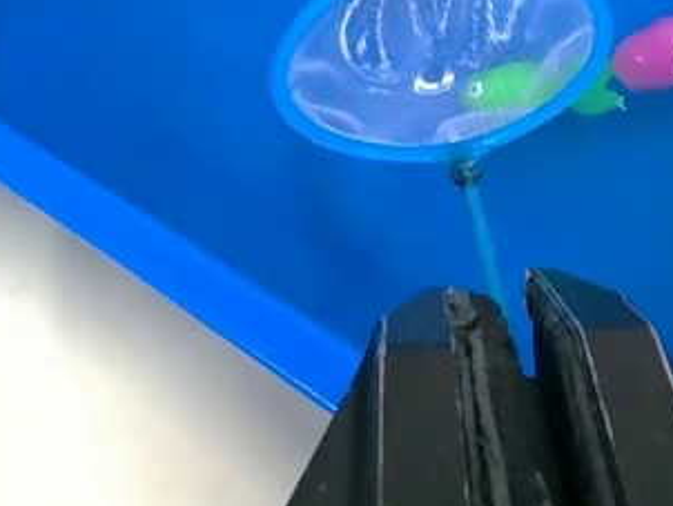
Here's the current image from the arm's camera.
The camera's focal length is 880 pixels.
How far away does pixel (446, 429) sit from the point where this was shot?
Depth: 6.5 cm.
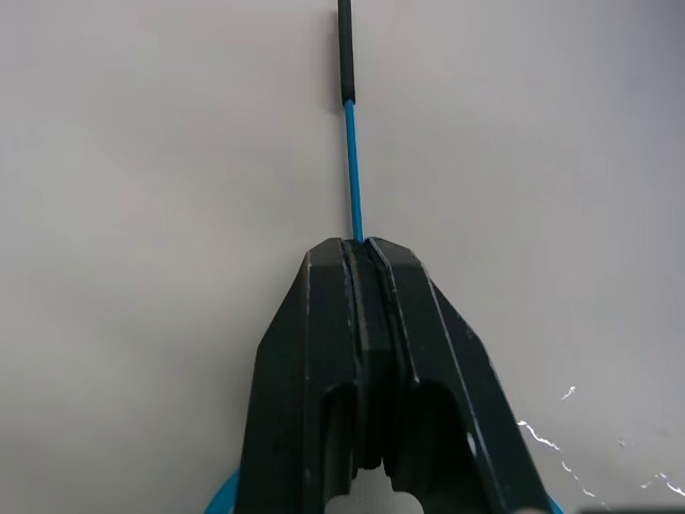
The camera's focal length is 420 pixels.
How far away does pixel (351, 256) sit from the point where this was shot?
Depth: 7.9 cm.
